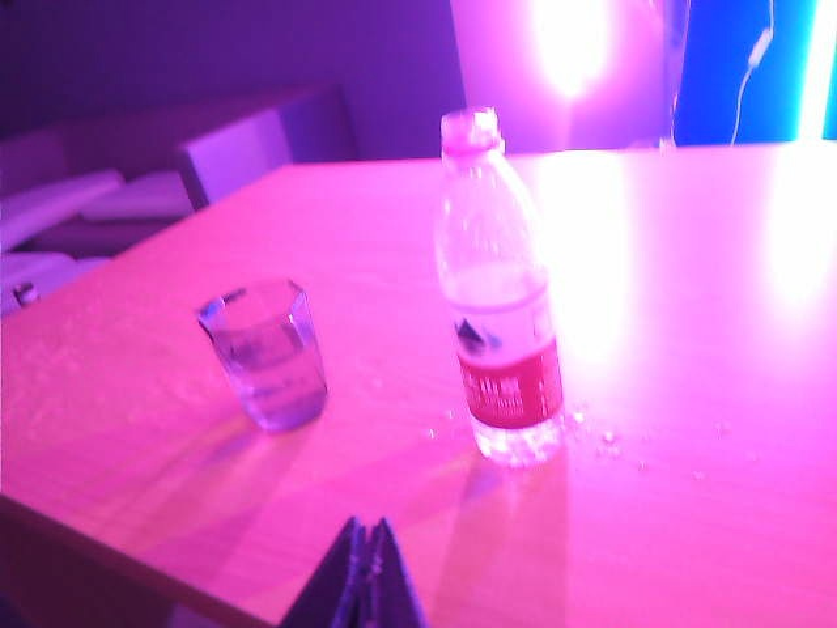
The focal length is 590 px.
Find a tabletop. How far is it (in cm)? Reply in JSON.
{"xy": [705, 288], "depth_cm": 54.0}
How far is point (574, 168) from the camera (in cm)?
88.0
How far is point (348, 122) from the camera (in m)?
2.476
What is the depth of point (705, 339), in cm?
47.8
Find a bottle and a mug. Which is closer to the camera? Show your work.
Bottle: pixel (501, 295), depth ≈ 33.5 cm
Mug: pixel (266, 352), depth ≈ 43.8 cm
Comparison: 33.5 < 43.8
Closer: bottle
